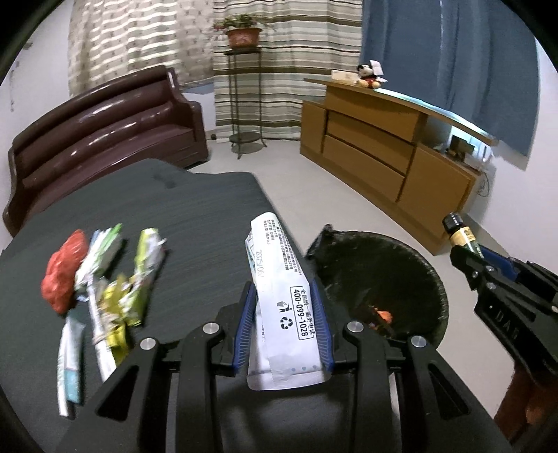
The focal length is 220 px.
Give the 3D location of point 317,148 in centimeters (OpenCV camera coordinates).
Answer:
(24.3, -61.4, 143.2)

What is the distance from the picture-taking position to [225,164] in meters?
1.547

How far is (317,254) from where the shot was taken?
0.992ft

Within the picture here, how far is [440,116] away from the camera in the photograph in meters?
0.575

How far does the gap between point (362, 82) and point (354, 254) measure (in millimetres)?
1089

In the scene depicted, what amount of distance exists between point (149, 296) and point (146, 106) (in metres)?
1.989

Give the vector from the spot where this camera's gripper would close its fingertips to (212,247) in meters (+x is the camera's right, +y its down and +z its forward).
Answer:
(-0.065, -0.023, 0.061)

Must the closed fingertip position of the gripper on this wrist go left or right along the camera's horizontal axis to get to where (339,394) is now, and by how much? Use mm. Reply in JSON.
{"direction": "right", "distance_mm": 35}

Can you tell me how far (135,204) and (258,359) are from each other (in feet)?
0.889

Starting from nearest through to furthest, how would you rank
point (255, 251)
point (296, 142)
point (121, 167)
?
1. point (255, 251)
2. point (121, 167)
3. point (296, 142)

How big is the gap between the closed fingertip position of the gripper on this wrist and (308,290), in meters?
0.026

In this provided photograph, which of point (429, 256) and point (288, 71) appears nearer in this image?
point (429, 256)

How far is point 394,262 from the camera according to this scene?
1.115 ft

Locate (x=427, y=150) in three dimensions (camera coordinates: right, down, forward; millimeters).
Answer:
(628, -370, 730)

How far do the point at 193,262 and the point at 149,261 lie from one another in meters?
0.041

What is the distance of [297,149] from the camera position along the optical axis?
1744 millimetres

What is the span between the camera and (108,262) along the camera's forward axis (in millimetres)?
160

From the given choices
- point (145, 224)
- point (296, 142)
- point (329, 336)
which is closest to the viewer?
point (329, 336)

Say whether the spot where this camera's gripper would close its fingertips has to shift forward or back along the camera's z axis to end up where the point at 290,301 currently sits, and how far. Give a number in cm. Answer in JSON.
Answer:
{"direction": "back", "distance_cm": 2.8}

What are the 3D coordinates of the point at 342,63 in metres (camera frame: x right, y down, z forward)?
(0.479, -1.396, 1.283)

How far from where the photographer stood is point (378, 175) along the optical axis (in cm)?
105.5

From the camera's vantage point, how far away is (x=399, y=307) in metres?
0.329

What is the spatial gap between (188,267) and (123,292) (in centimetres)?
6.3

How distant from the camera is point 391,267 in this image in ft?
1.127

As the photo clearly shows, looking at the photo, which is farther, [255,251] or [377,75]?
[377,75]

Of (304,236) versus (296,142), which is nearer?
(304,236)

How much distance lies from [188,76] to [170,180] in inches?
74.61
